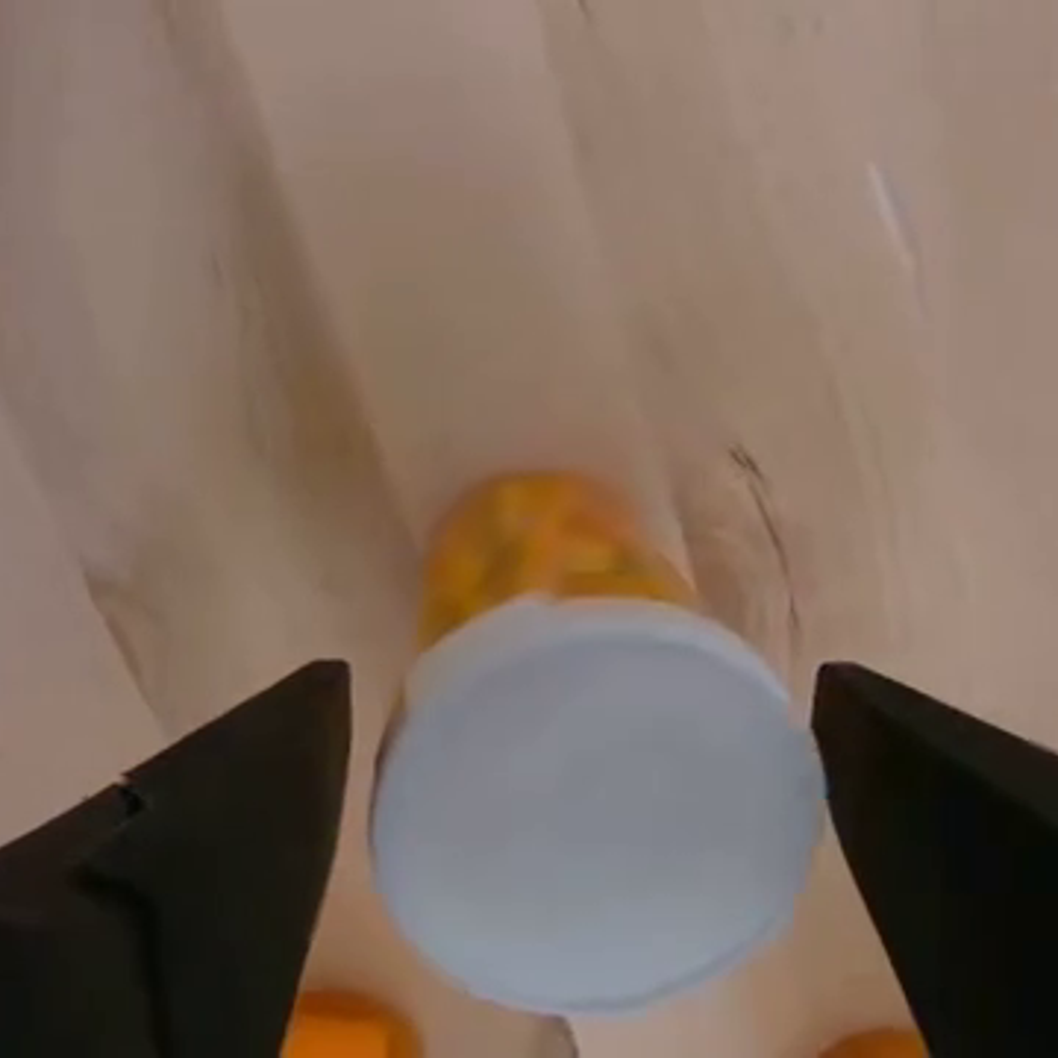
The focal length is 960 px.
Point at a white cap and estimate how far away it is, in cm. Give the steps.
Pixel: (601, 792)
Edge pixels: (374, 806), (821, 806)
Size in pixels = 821 − 374 = 447 px
Real size ≈ 4.4 cm
Distance = focal length × real size ÷ size in pixels = 960 × 4.4 ÷ 447 = 9.4 cm
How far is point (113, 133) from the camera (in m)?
0.133
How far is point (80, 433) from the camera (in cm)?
14.6
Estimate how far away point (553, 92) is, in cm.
13.5
